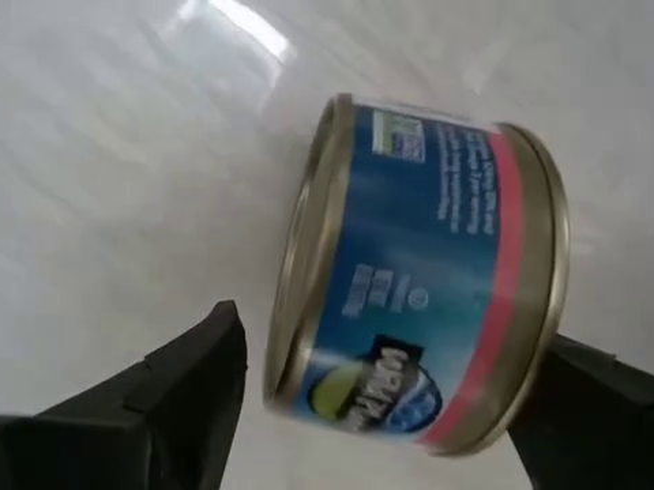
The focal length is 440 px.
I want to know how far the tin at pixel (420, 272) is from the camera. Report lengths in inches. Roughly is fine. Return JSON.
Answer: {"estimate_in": 3}
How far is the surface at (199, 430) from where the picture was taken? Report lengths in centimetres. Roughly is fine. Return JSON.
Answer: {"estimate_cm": 7}
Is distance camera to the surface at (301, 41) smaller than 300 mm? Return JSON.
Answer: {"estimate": true}
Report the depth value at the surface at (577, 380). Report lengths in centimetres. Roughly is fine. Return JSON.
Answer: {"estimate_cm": 7}
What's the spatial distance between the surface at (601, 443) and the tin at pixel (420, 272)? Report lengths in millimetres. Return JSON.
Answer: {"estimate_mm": 36}
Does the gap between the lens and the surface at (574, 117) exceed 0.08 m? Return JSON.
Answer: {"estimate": true}
